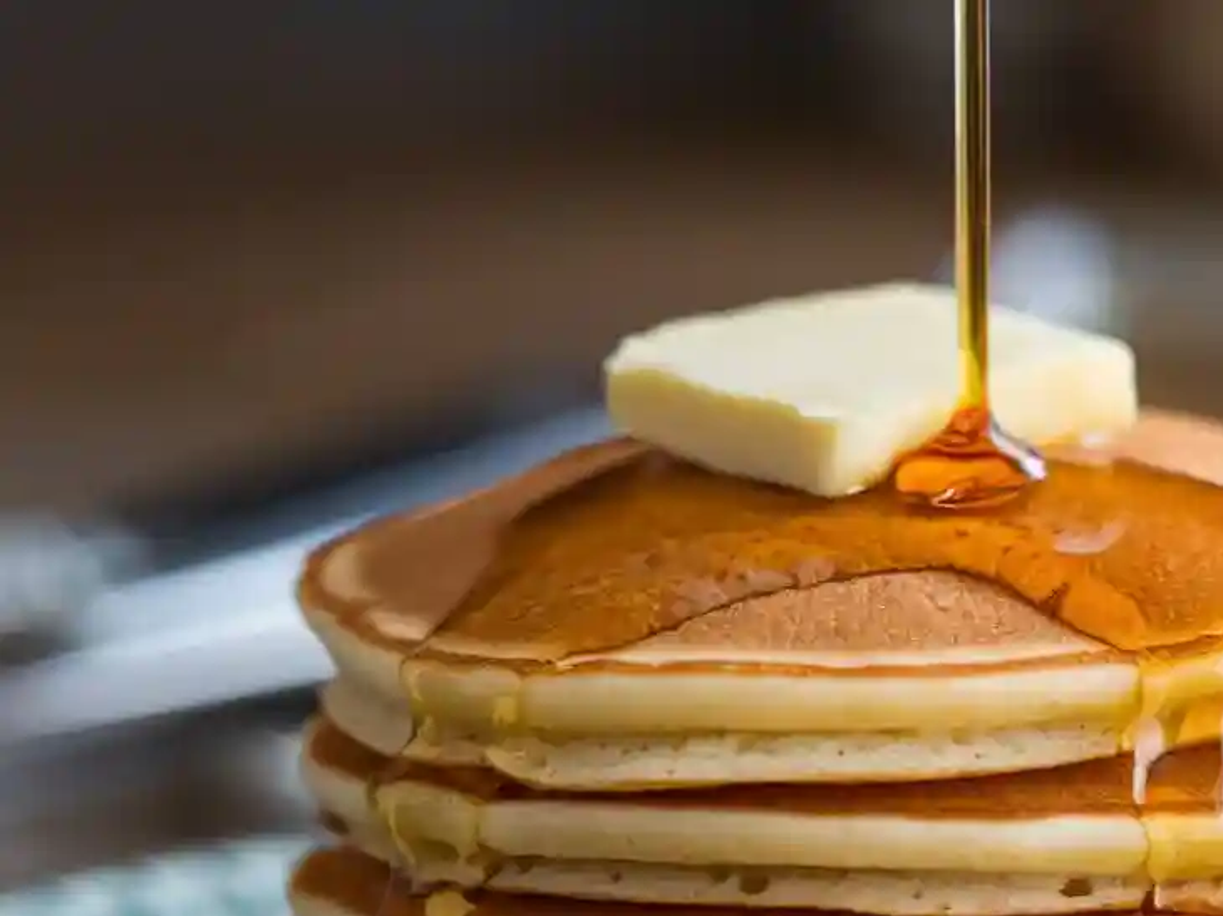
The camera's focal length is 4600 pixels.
Q1. What is the length of the pat of butter at its widest or tallest, whichever is longer?
A. 4.9 centimeters
B. 2.5 centimeters
A1. A.

